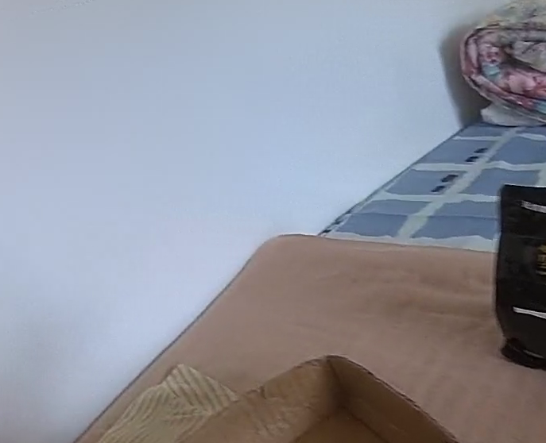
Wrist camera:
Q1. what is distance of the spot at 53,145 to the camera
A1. about 497 mm

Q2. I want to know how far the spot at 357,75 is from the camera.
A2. about 839 mm

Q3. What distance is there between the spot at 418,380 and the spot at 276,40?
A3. about 538 mm

